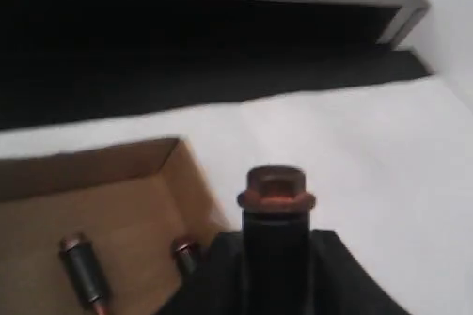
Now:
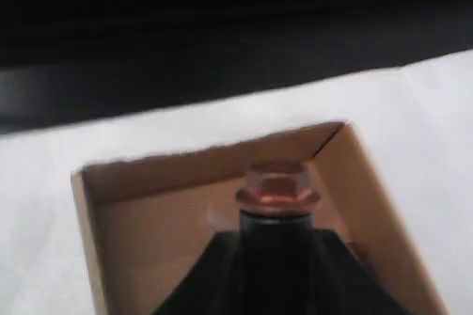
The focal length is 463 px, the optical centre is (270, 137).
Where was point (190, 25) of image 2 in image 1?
[46, 59]
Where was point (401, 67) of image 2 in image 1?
[237, 102]
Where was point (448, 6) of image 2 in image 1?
[279, 57]
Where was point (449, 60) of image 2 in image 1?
[277, 99]
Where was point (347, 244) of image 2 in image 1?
[182, 241]
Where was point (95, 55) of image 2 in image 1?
out of view
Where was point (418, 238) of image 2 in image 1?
hidden
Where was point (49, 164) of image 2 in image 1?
out of view
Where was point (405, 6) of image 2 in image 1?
[244, 55]
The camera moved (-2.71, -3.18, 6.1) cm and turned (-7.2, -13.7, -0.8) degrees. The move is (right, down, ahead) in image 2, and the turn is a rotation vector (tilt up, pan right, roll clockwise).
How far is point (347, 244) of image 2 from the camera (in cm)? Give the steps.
Same point in image 1: (182, 241)
Lens distortion: small
Without the rotation = (182, 241) rotated by (7.2, 13.7, 0.8) degrees = (294, 179)
Disparity in y = 179 - 244 = -65 px
Pixels from centre = 179 - 137 = 42 px
Depth = (focal length · move down - pixels from centre · move ahead) / disparity = (463 · (-3.18) - 42 · 6.1) / (-65) = (-1472.34 - 256.2) / (-65) = -1728.54 / (-65) = 26.6 cm
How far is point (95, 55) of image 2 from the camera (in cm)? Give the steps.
Same point in image 1: out of view, so can't triangulate
Depth ≈ 29.3 cm
